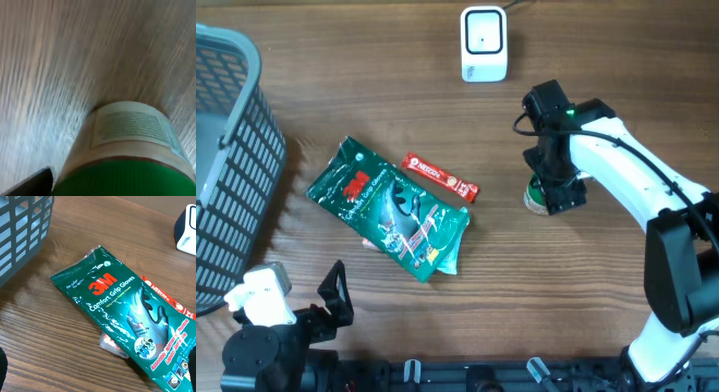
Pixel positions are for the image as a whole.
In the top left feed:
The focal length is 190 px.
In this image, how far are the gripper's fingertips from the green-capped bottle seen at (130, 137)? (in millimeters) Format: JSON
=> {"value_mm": 24}
